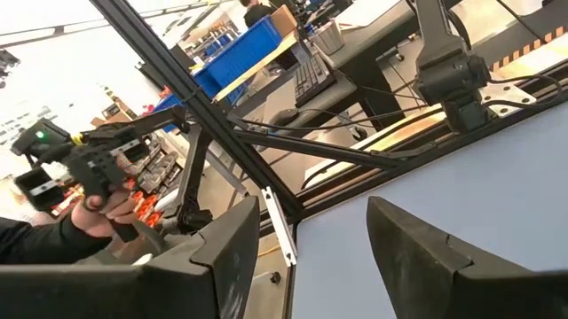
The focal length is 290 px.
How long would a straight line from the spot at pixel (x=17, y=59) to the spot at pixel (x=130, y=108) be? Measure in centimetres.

123.1cm.

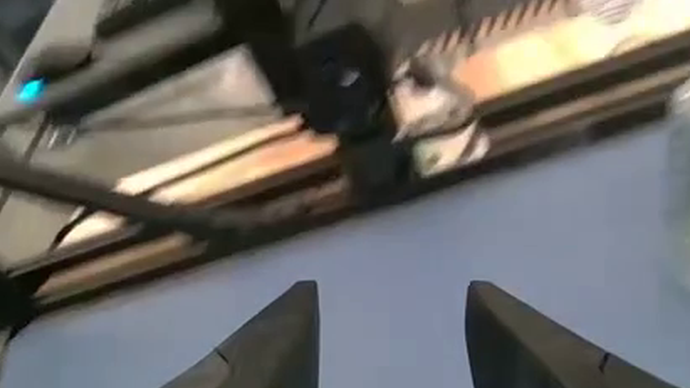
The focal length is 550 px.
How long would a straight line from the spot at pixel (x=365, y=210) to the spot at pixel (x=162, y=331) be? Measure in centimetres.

18.8cm.

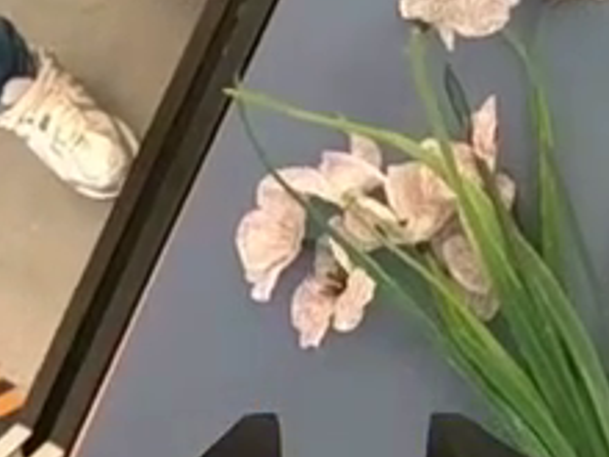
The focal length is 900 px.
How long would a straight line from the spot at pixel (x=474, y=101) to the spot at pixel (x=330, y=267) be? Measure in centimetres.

5.7cm.

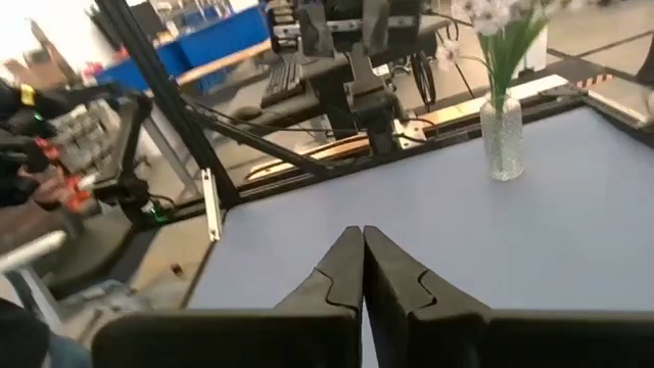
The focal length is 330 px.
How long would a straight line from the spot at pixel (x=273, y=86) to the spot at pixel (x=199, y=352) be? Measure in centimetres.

123.8cm.

